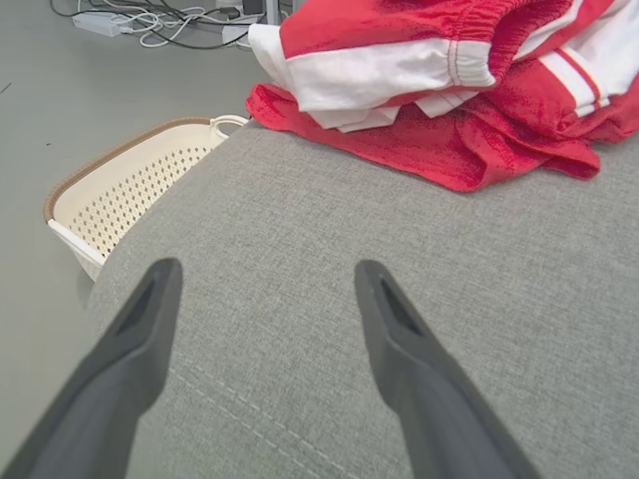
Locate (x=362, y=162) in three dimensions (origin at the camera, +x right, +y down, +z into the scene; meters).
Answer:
(0.024, -0.044, 0.259)

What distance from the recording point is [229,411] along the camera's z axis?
0.579 ft

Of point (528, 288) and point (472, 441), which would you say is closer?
point (472, 441)

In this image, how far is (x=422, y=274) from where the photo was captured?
0.664 feet

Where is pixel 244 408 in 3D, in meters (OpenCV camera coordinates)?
(-0.029, 0.066, 0.175)

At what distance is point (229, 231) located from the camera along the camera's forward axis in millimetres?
231

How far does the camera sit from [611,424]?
0.160 m

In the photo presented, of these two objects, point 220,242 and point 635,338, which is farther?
point 220,242

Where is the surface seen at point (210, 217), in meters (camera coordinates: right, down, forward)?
(-0.059, -0.012, 0.241)

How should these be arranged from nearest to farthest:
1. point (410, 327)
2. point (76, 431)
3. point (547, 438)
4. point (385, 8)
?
point (76, 431), point (410, 327), point (547, 438), point (385, 8)

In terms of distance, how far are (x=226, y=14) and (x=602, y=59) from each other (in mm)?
1465

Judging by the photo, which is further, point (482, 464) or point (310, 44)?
point (310, 44)

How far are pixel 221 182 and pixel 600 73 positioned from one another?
0.205 metres

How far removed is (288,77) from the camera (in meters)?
0.267

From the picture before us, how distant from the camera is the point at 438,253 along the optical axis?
0.685 ft

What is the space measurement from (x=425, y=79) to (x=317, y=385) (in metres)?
0.149

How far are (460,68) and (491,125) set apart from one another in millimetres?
47

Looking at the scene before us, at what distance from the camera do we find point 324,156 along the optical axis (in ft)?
0.878

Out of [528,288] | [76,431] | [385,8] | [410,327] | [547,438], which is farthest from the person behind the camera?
[385,8]

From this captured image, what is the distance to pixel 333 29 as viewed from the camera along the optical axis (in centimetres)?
24.1

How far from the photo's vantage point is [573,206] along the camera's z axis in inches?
8.76

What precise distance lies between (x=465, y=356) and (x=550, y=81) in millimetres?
147

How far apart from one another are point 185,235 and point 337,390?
0.380 feet
